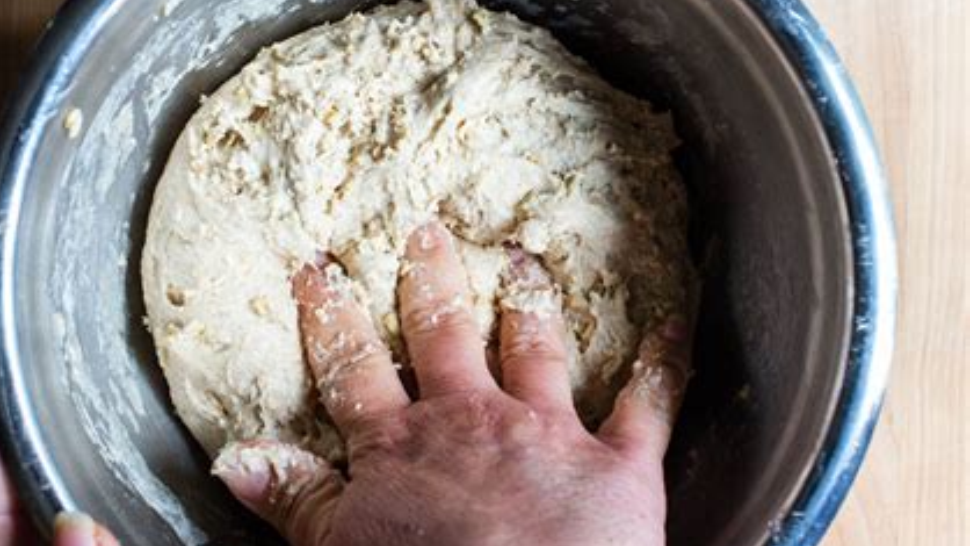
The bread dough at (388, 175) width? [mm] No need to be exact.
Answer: approx. 184mm
